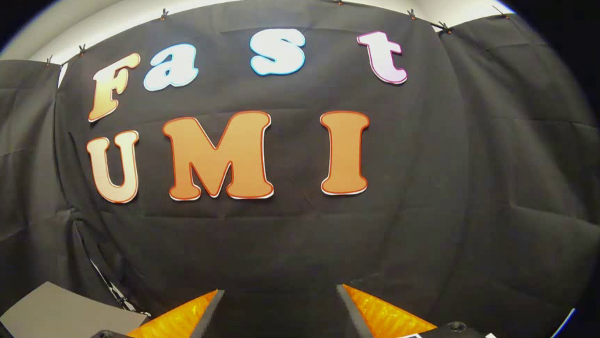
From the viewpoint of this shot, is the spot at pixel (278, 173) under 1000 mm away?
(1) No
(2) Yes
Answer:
(2)
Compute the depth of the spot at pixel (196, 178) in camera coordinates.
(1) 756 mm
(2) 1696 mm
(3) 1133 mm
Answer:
(1)
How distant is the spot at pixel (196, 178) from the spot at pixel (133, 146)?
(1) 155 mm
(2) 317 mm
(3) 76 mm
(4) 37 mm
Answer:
(2)
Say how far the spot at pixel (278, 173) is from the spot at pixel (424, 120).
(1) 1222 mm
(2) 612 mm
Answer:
(2)
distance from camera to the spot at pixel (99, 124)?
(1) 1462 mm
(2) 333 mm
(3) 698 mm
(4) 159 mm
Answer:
(3)
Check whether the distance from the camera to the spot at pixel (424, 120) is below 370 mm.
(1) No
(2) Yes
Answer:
(1)
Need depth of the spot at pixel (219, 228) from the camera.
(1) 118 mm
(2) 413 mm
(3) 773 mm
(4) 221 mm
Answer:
(3)
